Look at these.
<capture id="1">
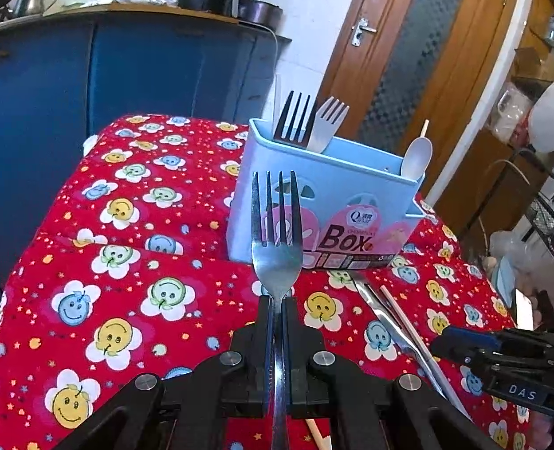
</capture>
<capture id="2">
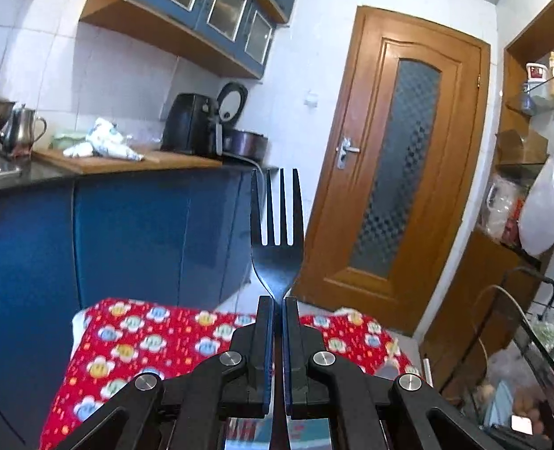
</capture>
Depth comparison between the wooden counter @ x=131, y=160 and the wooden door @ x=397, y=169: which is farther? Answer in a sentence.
It's the wooden door.
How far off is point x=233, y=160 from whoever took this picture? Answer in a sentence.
The camera is 130.6 cm from point x=233, y=160.
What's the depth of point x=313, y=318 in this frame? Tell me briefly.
Roughly 53.4 cm from the viewpoint.
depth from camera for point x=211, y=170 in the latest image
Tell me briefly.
Looks like 100.3 cm.
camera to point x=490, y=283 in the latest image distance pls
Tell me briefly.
Around 88.0 cm.
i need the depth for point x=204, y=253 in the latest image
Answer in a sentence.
I'd say 114.9 cm.
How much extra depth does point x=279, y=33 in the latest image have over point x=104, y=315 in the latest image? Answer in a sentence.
I'd say 105.4 cm.
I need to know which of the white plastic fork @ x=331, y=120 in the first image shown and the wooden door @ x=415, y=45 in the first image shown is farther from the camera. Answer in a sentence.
The wooden door is further.
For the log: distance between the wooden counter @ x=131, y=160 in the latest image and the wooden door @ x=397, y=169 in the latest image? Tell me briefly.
Estimated: 129.5 cm.
